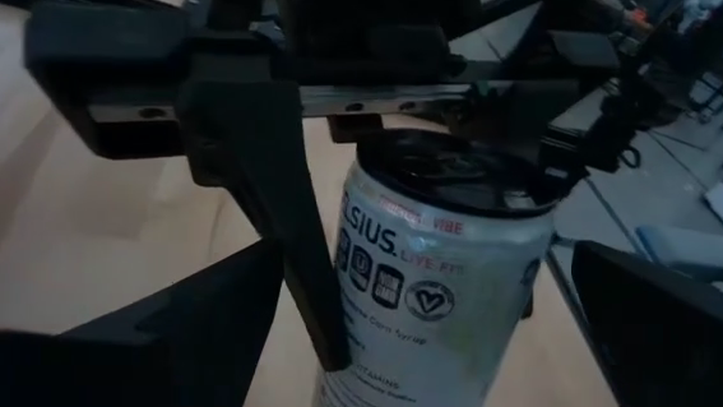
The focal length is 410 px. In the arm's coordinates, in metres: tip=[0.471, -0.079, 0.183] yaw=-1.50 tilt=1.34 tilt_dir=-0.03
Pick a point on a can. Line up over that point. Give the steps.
Can: at (446, 217)
Going straight down, the gripper lands at: (438, 262)
Gap right in the picture ≈ -0.007 m
Gap up in the picture ≈ -0.006 m (measured parallel to the ground, though from here the point appears above the landing spot)
Picture right, in the arm's axes = (cos(yaw), sin(yaw)) = (cos(-1.50), sin(-1.50)) = (0.071, -0.997)
Picture up, in the arm's axes = (-sin(yaw), cos(yaw)) = (0.997, 0.071)
Move = gap right · picture right + gap up · picture up = -0.007 · (0.071, -0.997) + (-0.006) · (0.997, 0.071) = (-0.006, 0.007) m
Target = tip + move = (0.471, -0.079) + (-0.006, 0.007) = (0.465, -0.072) m
Distance to move = √((-0.006)² + 0.007²) = 0.009 m
Lined up before the move (within 0.02 m)? 0.009 < 0.02, so yes
